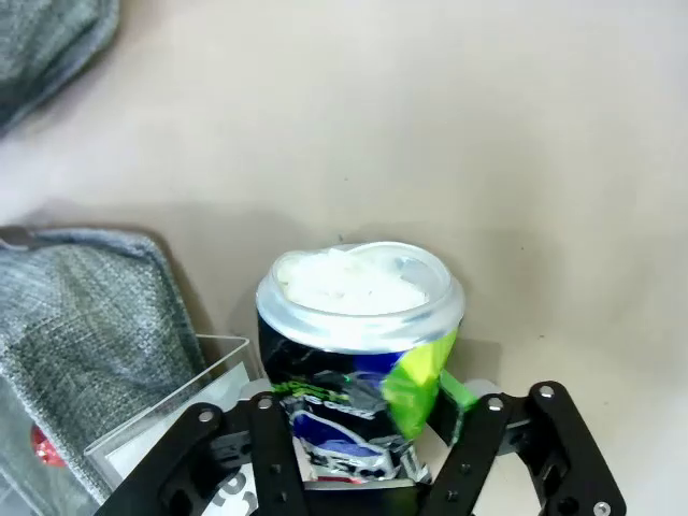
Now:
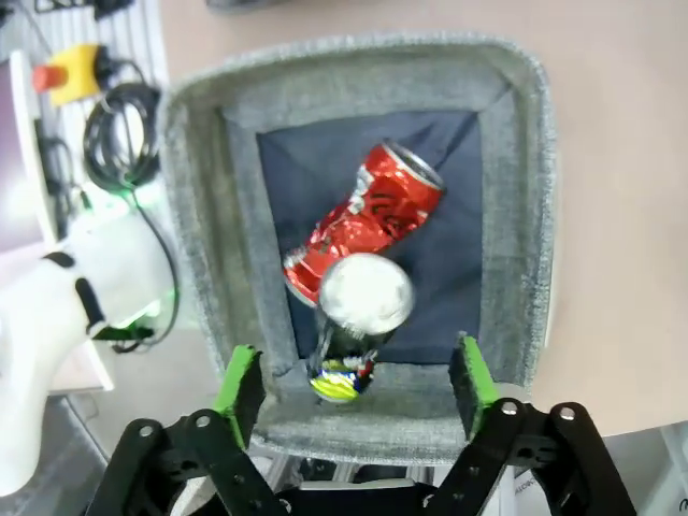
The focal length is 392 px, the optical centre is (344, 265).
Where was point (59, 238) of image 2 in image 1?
out of view
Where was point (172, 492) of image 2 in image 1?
on the gripper
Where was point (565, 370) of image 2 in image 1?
out of view
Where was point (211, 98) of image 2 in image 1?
out of view
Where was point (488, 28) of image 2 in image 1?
[131, 175]
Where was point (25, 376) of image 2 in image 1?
out of view
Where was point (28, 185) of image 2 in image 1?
out of view
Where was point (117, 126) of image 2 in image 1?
out of view
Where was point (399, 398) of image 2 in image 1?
out of view
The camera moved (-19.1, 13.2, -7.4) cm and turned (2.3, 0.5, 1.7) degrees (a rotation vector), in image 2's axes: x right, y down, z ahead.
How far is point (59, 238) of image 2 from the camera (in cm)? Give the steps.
Same point in image 1: out of view, so can't triangulate
Depth ≈ 52.7 cm
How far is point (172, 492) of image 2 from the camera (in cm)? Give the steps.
Same point in image 1: it moves with the camera, so can't triangulate
Depth ≈ 9.8 cm
